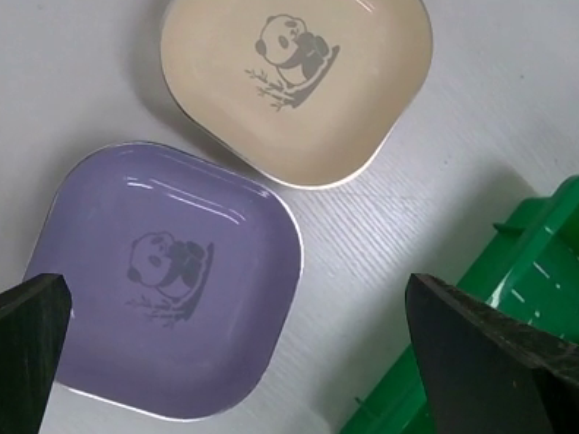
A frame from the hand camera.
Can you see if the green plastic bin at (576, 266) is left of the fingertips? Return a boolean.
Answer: False
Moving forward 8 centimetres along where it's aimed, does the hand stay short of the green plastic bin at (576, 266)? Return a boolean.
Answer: True
